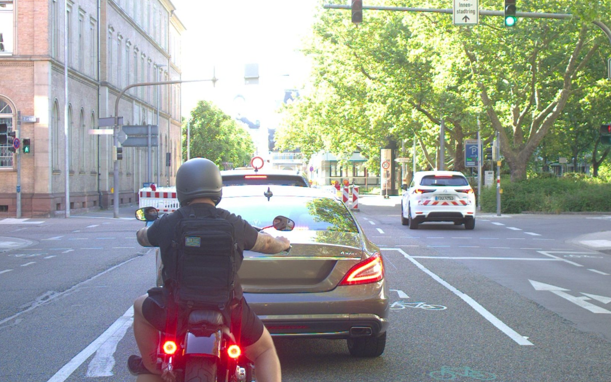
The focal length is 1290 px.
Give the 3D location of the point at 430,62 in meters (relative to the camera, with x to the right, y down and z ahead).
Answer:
(6.72, -6.85, 69.14)

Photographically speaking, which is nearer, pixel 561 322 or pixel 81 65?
pixel 561 322

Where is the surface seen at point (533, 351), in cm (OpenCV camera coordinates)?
(201, 141, 1139)

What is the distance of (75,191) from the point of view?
5131 cm

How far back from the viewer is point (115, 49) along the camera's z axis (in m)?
60.7

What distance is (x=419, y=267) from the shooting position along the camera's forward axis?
21.6m

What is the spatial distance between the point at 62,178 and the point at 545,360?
39.4 metres

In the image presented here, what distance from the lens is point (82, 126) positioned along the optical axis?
177 ft

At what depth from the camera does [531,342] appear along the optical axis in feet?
39.3

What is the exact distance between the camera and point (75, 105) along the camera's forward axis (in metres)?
51.5

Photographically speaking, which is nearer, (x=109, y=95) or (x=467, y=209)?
(x=467, y=209)

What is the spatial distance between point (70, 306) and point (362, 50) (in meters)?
60.7

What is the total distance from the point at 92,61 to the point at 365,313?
4829cm

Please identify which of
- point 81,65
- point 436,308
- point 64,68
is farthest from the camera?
point 81,65

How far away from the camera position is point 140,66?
229ft

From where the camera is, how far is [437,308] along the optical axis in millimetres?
14927

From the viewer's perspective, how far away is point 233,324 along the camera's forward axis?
6.93 m

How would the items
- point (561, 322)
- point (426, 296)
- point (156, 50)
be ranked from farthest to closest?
point (156, 50) > point (426, 296) > point (561, 322)

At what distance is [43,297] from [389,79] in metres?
56.4

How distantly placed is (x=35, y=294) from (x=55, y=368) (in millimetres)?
6787

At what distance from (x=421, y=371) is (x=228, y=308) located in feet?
12.5

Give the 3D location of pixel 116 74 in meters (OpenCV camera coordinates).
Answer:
(-8.90, -5.47, 60.66)

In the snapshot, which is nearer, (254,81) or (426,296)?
(426,296)
